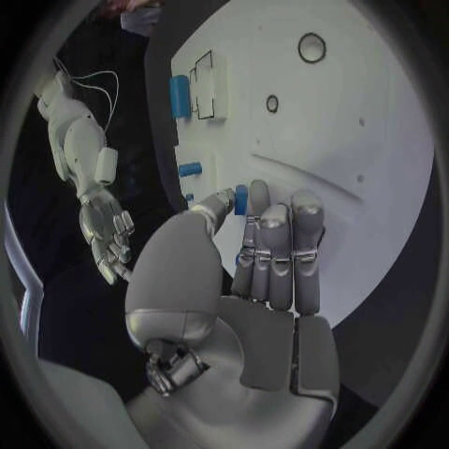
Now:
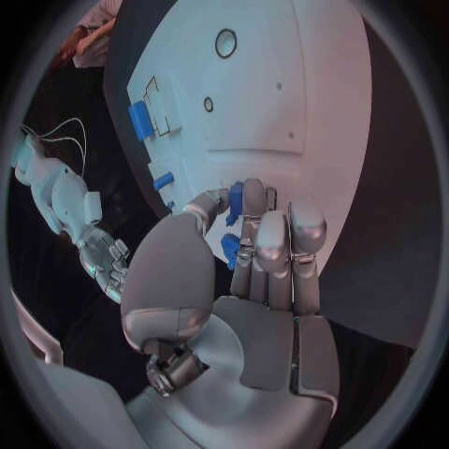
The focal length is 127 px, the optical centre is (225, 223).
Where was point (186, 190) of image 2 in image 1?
[212, 187]
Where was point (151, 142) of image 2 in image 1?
[184, 124]
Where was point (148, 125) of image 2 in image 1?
[186, 105]
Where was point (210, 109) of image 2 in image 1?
[272, 110]
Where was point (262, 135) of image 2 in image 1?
[329, 164]
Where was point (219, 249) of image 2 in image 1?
[230, 262]
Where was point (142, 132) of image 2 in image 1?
[178, 109]
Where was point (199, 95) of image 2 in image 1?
[263, 90]
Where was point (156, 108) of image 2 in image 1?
[203, 86]
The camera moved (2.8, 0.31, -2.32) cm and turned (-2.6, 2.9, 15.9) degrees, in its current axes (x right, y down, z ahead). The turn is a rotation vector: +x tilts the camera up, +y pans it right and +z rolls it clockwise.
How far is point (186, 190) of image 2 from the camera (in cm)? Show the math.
In image 1: (212, 187)
Lens distortion: too large to triangulate
Depth ~ 22.7 cm
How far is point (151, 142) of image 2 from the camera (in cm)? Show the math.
In image 1: (184, 124)
Lens distortion: too large to triangulate
Depth ~ 23.4 cm
